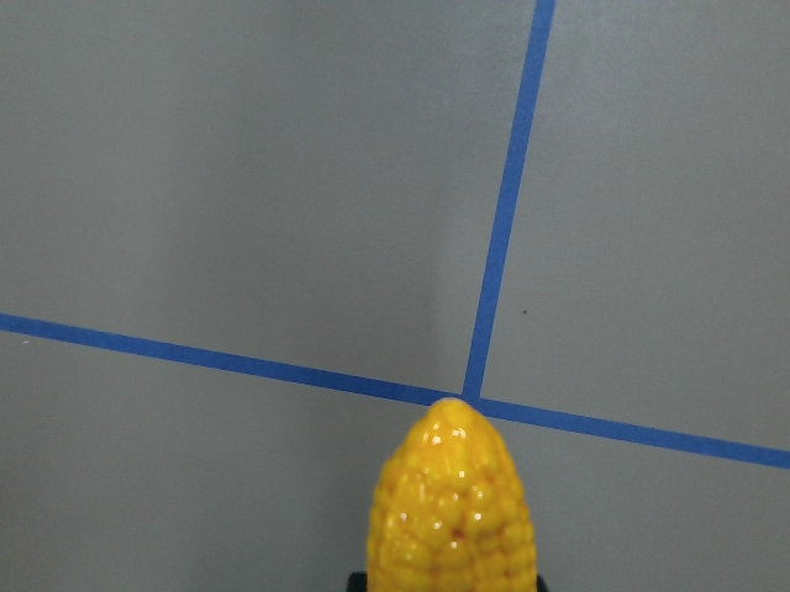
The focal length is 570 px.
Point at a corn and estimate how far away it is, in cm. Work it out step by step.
Position in the image: (451, 524)
Opposite edges: (374, 495), (523, 495)
Apparent size = 523 - 374 = 149 px
Real size ≈ 4.2 cm
Depth = focal length · real size / apparent size = 570 · 4.2 / 149 = 16.1 cm
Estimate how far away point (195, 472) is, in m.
0.337
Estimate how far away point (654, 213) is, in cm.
31.3
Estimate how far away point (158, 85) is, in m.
0.319
